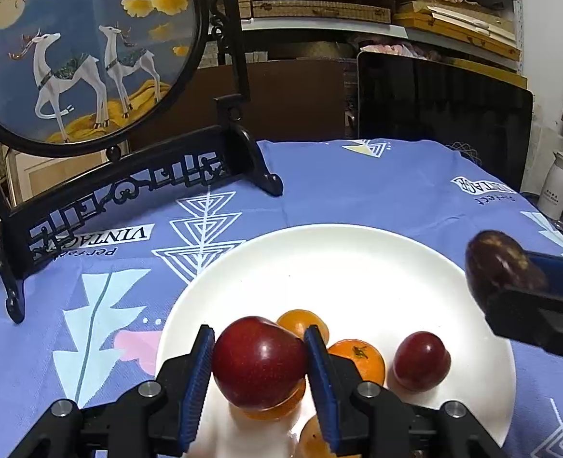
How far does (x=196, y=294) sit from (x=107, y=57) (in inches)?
11.14

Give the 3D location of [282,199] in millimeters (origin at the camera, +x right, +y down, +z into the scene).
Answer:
(2, -40, 400)

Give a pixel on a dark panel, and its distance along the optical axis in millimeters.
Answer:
[446, 112], 995 millimeters

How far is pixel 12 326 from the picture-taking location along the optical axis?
0.700ft

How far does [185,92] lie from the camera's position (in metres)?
0.974

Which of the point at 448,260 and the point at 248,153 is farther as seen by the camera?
the point at 248,153

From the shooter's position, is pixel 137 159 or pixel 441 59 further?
pixel 441 59

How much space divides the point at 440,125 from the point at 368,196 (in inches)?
35.42

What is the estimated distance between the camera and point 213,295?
0.226m

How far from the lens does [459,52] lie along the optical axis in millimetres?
996

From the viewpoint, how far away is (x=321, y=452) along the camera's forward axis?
0.118 meters

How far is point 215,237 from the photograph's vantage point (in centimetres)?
33.3

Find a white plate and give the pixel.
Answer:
(359, 262)

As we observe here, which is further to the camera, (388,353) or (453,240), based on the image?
(453,240)

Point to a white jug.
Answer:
(561, 180)

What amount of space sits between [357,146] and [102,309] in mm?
508

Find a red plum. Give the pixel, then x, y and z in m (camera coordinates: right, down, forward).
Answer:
(257, 361), at (-0.008, 0.046, 0.096)

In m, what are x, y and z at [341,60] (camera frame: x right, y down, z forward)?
(0.236, -0.642, 0.978)

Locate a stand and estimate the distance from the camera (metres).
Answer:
(84, 49), 0.230 metres

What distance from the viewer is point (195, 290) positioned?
8.54 inches

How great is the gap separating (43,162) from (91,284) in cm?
107.3

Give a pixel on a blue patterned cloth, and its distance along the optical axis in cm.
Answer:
(383,185), 42.2 cm

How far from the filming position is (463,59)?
37.99 inches
